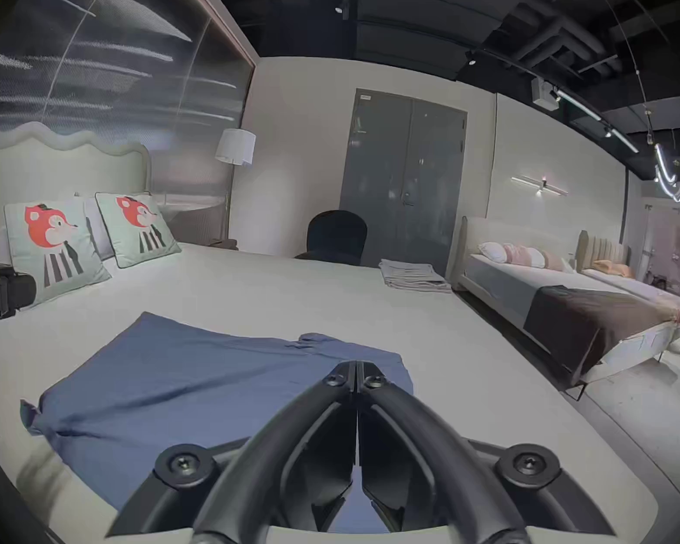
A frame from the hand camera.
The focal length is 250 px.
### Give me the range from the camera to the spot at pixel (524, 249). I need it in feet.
7.6

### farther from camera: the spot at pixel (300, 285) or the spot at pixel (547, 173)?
spot at pixel (547, 173)

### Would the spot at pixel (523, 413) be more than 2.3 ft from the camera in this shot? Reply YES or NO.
NO

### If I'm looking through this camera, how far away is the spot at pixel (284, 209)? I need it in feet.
9.1

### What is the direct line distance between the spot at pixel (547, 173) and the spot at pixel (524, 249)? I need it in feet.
4.6

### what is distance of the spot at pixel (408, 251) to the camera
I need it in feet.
9.5

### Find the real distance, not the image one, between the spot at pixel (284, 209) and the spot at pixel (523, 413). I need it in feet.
9.2

